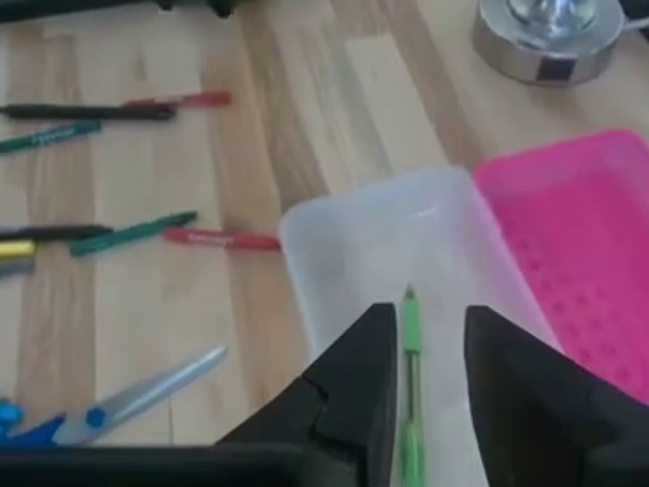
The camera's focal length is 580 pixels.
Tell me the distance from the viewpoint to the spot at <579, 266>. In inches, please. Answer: 15.0 inches
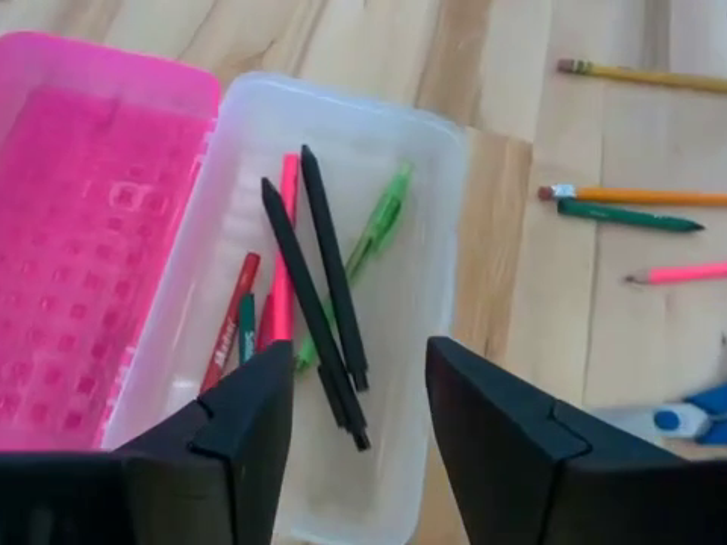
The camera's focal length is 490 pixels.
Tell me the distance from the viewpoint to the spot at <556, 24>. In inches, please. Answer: 14.3 inches
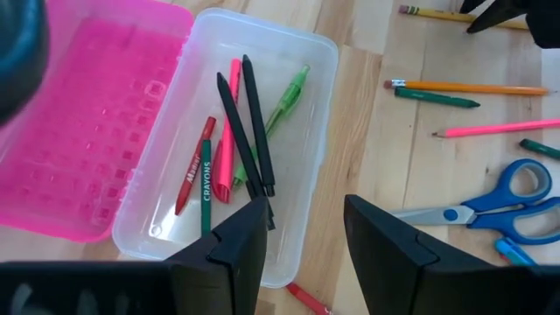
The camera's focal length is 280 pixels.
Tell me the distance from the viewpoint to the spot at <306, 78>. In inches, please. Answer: 11.1 inches
